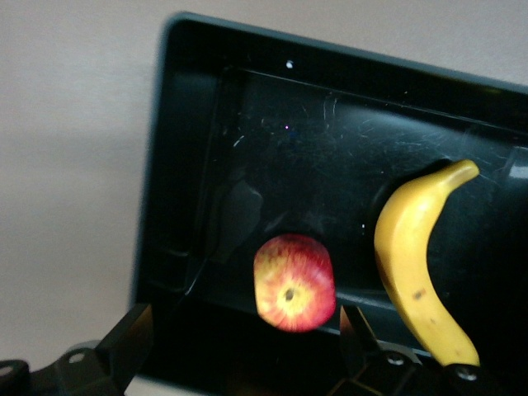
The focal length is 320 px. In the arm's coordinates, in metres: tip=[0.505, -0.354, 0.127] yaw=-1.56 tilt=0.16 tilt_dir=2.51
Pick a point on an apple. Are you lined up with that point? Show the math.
Apple: pixel (294, 282)
Where the gripper would land: (263, 259)
Offset right in the image: about 0.024 m
Offset up in the image: about -0.012 m
Image right, in the arm's axes = (cos(yaw), sin(yaw)) = (cos(-1.56), sin(-1.56)) = (0.011, -1.000)
Image up, in the arm's axes = (-sin(yaw), cos(yaw)) = (1.000, 0.011)
Move = offset right * image right + offset up * image up = 0.024 * (0.011, -1.000) + (-0.012) * (1.000, 0.011) = (-0.012, -0.024) m
Target = tip + move = (0.505, -0.354) + (-0.012, -0.024) = (0.493, -0.378) m
Distance to move = sqrt((-0.012)^2 + (-0.024)^2) = 0.027 m
Lined up (within 0.02 m)? 0.027 >= 0.02, so no
